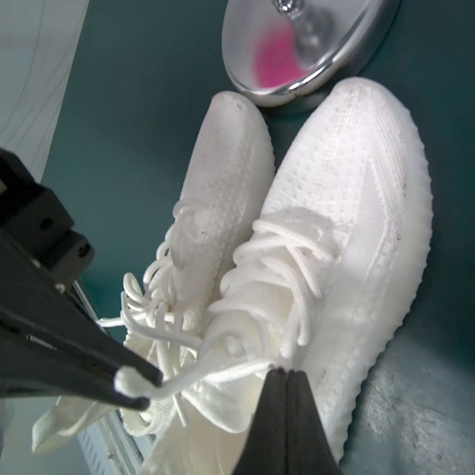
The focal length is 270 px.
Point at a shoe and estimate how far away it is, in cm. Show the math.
Pixel: (318, 289)
Edges: (219, 427), (424, 155)
Size in the image = √((424 - 219)² + (427 - 155)²) = 341 px
True size ≈ 15.9 cm
Distance from the camera = focal length · true size / size in the image = 270 · 15.9 / 341 = 12.6 cm
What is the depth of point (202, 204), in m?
0.188
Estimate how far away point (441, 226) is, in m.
0.151
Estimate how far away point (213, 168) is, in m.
0.197
